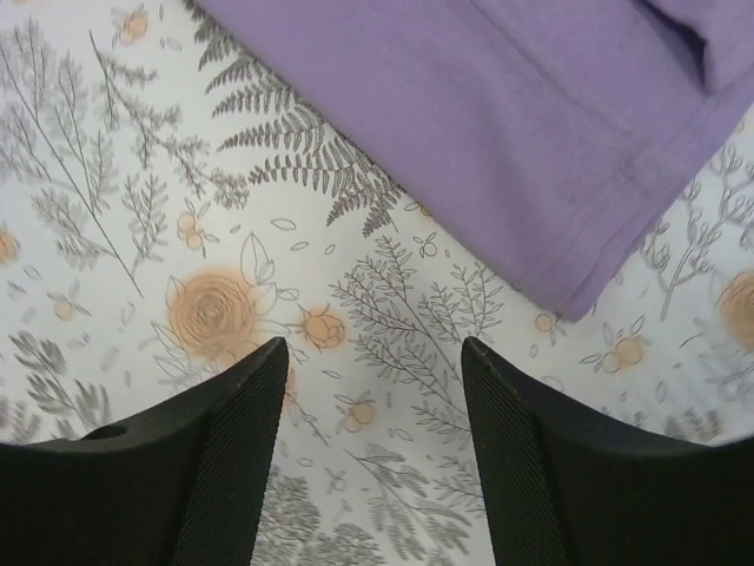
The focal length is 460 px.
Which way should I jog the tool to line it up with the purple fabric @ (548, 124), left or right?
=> right
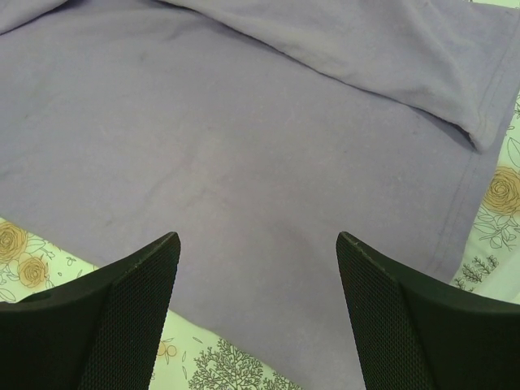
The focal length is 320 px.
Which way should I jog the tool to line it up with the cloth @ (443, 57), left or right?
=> right
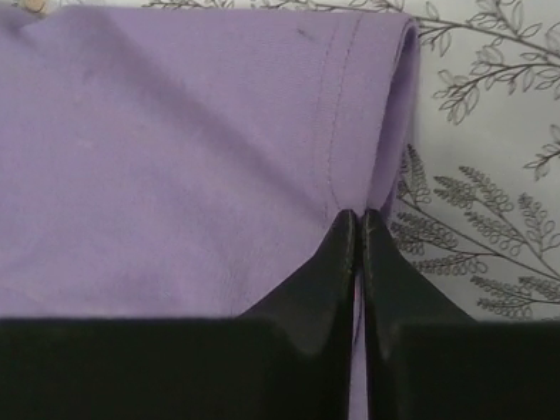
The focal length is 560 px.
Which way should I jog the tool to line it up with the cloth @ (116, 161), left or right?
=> left
